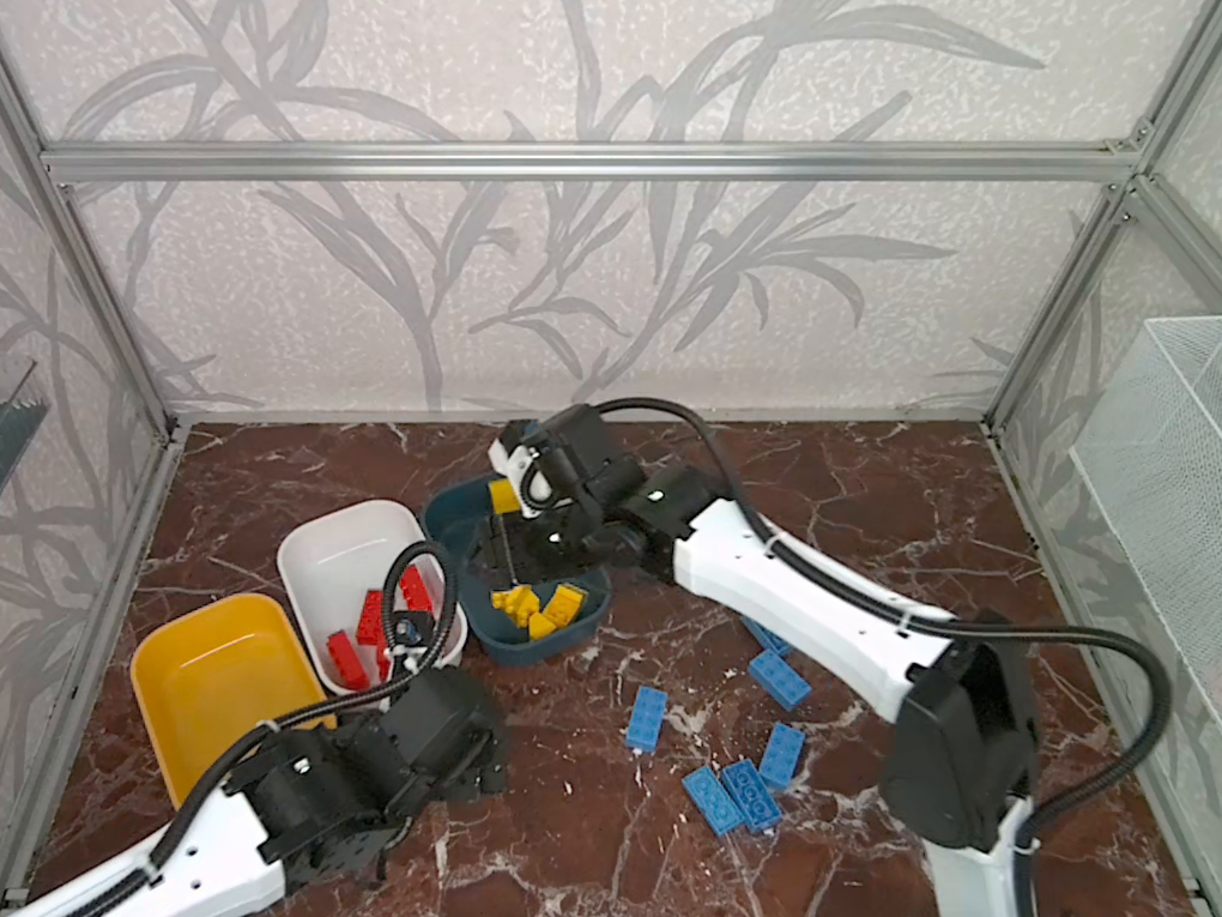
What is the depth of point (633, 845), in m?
0.864
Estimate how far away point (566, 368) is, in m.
1.217
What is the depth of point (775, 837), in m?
0.869
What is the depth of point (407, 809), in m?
0.574
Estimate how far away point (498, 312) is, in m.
1.139
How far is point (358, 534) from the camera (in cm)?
105.0
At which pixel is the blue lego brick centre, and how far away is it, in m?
(652, 704), 0.940 m
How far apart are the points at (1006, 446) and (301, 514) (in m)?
0.989
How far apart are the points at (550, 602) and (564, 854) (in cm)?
27.0
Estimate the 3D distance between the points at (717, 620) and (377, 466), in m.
0.487
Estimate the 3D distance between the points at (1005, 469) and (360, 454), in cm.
89.7
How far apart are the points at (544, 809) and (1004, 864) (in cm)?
44.8
